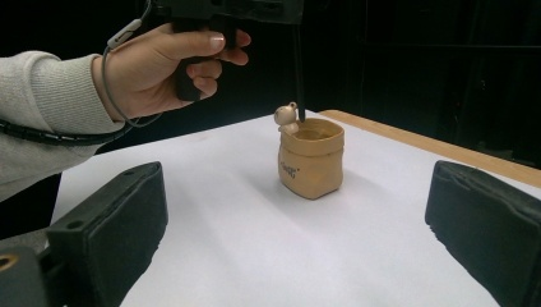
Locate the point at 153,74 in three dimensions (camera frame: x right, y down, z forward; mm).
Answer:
(-109, -74, 260)

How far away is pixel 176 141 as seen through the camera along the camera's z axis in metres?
0.528

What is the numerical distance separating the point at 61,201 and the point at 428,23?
1527 millimetres

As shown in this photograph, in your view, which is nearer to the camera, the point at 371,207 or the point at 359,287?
the point at 359,287

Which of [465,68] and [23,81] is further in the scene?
[465,68]

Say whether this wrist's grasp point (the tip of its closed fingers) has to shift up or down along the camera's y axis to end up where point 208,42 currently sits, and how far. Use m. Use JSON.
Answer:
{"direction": "up", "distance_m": 0.106}

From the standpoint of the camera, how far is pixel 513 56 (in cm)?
90.3

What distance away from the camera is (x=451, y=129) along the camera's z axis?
1423mm

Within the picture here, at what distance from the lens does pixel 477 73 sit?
125.7 cm

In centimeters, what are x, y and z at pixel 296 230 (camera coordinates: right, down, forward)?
(2.7, 7.9, 28.3)

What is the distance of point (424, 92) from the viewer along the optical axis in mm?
1409

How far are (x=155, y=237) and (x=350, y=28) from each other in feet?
4.806

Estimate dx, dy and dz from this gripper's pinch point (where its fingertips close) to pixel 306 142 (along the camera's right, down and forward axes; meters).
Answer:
(0.031, -0.018, 0.188)

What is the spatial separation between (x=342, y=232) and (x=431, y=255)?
79 millimetres

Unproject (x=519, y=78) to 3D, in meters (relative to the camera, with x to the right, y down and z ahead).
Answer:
(1.433, -0.427, 1.581)

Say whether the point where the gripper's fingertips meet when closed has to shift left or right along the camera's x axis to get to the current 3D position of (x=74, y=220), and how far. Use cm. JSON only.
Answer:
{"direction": "left", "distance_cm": 5.0}

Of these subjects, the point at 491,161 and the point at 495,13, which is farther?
the point at 495,13

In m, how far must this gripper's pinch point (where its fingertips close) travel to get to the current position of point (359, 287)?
0.158

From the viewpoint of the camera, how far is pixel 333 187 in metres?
0.334

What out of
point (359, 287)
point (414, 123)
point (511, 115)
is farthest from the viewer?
point (511, 115)

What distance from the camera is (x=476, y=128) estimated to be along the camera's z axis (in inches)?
57.79

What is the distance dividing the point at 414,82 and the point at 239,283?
148.1 cm

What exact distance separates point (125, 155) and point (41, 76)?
239mm

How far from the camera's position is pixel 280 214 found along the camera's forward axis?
310 mm

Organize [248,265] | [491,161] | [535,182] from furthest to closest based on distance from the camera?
[491,161] → [535,182] → [248,265]

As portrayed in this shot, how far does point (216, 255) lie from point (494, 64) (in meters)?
1.691

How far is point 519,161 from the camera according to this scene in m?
1.733
